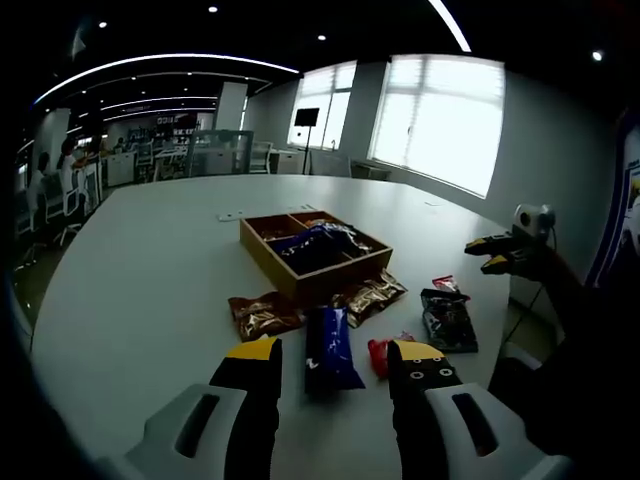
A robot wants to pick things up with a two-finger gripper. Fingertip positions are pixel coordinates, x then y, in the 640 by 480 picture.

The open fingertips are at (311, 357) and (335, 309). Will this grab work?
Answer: No

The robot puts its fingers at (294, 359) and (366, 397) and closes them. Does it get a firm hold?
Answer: Yes

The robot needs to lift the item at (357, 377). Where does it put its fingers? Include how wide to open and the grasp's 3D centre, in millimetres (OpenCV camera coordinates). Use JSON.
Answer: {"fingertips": [[293, 353], [355, 354]], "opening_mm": 62, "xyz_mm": [-6, 109, 185]}

